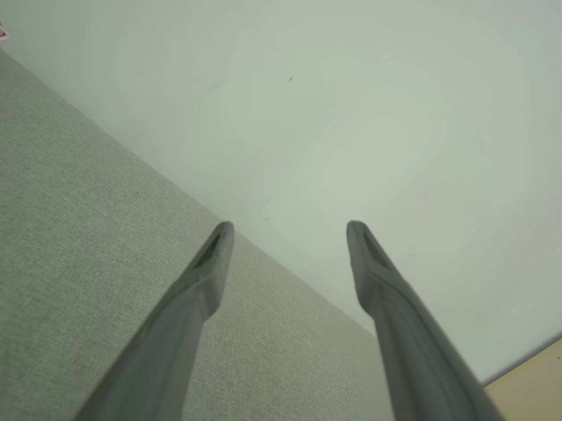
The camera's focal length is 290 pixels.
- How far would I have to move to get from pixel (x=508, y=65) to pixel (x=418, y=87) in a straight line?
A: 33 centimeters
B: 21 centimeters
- B: 21 centimeters
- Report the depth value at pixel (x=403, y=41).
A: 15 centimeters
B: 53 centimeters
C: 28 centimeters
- B: 53 centimeters
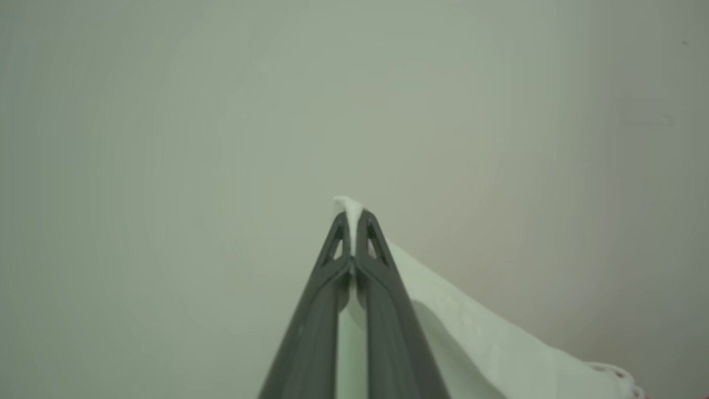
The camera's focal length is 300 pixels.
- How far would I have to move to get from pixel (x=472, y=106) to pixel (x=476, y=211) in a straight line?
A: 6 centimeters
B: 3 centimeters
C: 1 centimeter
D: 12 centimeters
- D: 12 centimeters
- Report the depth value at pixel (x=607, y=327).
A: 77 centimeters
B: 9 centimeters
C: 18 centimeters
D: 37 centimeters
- D: 37 centimeters
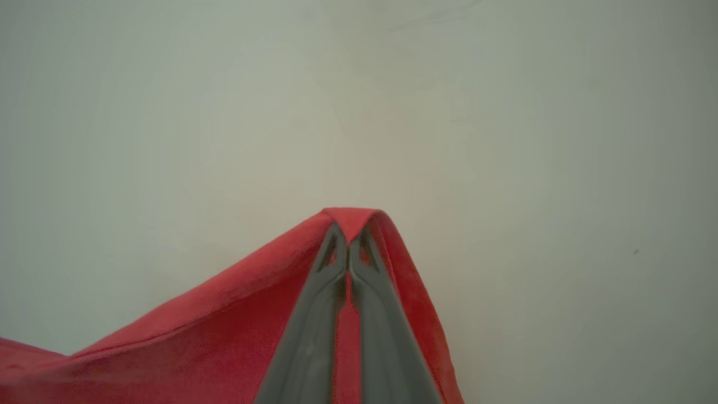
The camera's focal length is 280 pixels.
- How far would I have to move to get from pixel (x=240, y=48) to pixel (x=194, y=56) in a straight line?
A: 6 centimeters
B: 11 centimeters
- A: 6 centimeters
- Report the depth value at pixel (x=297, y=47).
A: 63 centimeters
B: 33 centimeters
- B: 33 centimeters
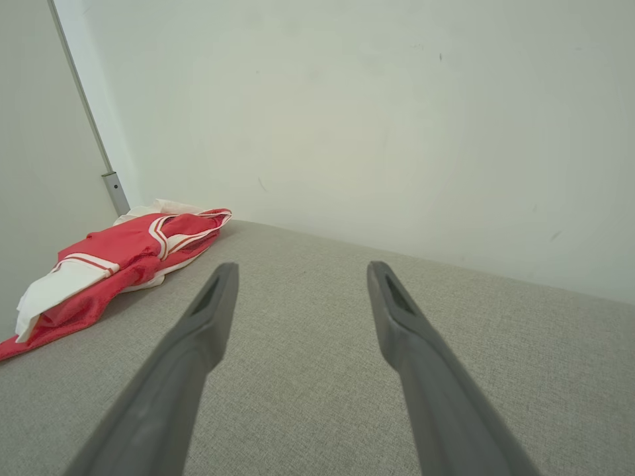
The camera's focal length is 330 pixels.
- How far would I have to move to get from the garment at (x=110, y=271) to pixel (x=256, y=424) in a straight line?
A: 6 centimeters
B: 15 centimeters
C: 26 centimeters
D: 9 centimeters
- C: 26 centimeters
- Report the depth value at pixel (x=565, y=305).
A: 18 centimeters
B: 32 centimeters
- B: 32 centimeters
